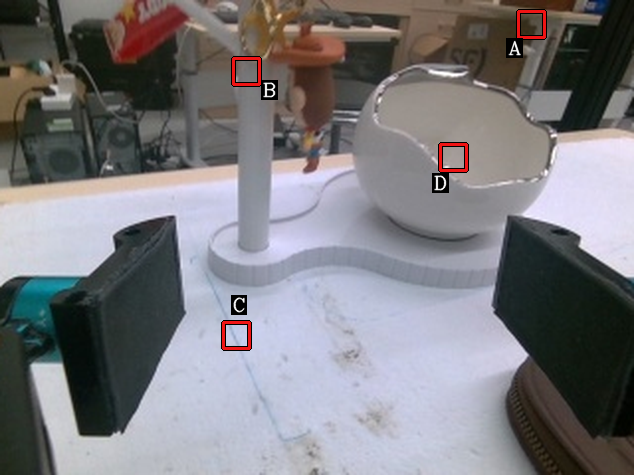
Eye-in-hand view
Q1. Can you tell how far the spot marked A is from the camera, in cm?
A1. Approximately 225.3 cm.

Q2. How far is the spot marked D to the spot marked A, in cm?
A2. Approximately 237.0 cm.

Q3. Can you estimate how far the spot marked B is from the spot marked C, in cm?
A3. Approximately 14.1 cm.

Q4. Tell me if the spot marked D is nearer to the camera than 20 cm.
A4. Nope.

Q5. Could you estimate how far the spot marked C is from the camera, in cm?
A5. Approximately 23.4 cm.

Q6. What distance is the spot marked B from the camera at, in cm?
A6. Approximately 22.3 cm.

